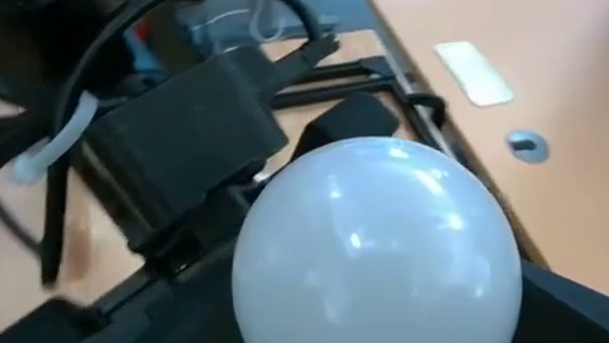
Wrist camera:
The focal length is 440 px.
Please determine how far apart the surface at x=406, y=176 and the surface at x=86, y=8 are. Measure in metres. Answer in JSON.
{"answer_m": 0.12}

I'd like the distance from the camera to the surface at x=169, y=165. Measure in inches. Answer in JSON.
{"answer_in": 5}

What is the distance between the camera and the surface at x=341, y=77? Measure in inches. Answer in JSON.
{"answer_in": 33}

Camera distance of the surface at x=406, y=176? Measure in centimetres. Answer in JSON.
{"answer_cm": 8}

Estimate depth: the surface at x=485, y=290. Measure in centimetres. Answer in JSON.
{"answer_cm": 7}

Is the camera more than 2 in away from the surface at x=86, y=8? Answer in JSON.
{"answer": true}

